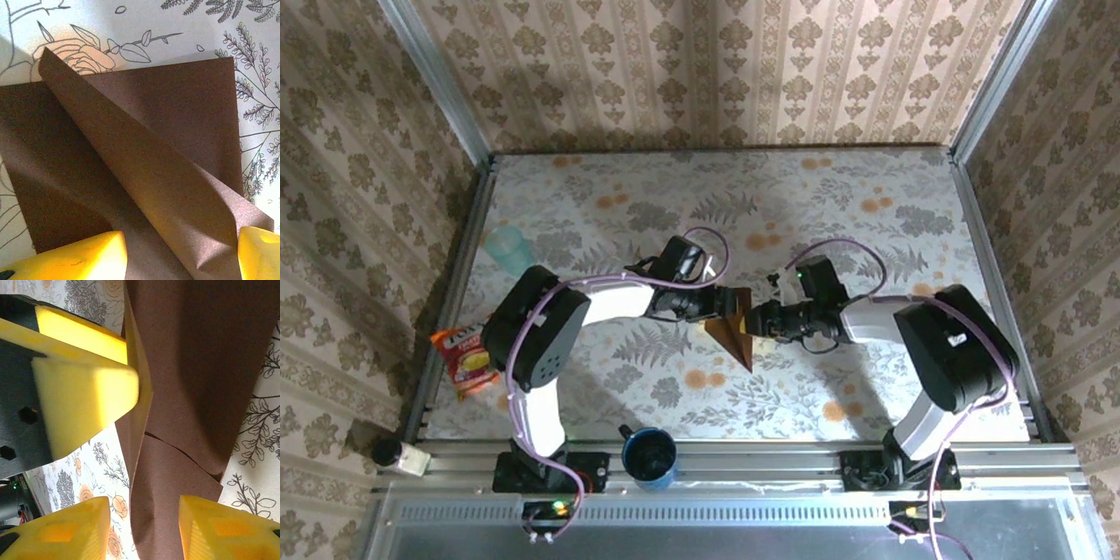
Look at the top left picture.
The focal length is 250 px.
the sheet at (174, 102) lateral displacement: 0.3 centimetres left
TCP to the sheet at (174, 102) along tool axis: 2.7 centimetres
